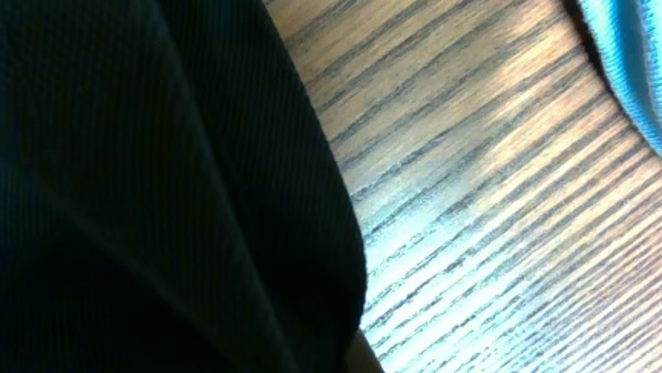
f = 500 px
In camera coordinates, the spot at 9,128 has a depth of 76 mm.
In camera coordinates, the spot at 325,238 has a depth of 91 mm.
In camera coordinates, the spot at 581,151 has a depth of 101 mm.
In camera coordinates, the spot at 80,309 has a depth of 92 mm.
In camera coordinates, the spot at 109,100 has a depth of 76 mm.
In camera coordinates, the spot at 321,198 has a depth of 89 mm.
